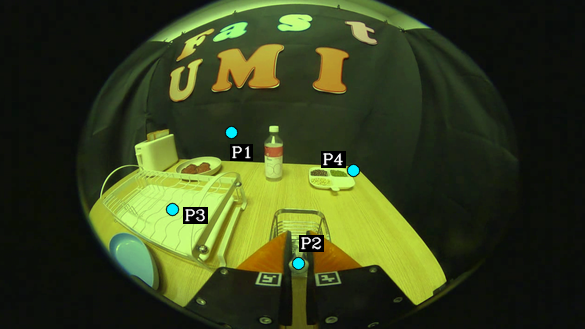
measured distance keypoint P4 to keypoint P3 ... 64.8 centimeters
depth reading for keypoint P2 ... 8.0 centimeters
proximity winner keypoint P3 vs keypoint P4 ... Keypoint P3
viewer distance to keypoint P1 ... 67.5 centimeters
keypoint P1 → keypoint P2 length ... 71.1 centimeters
